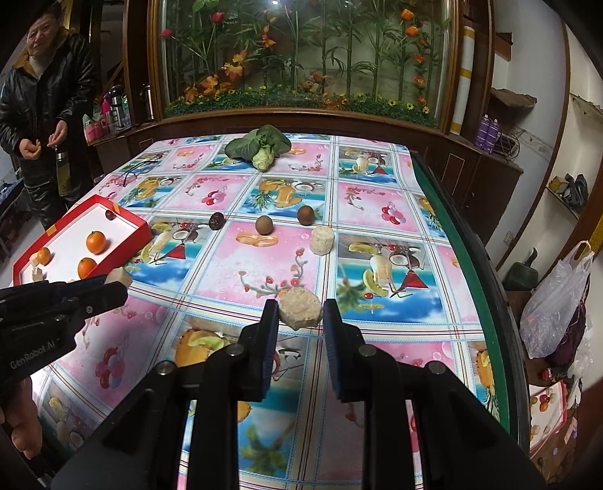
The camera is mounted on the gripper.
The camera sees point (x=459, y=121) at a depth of 105 cm.
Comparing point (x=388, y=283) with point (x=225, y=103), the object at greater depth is point (x=225, y=103).
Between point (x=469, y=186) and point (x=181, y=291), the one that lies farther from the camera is point (x=469, y=186).
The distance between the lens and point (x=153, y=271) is 24 cm.
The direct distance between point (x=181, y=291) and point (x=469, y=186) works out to 142 cm.
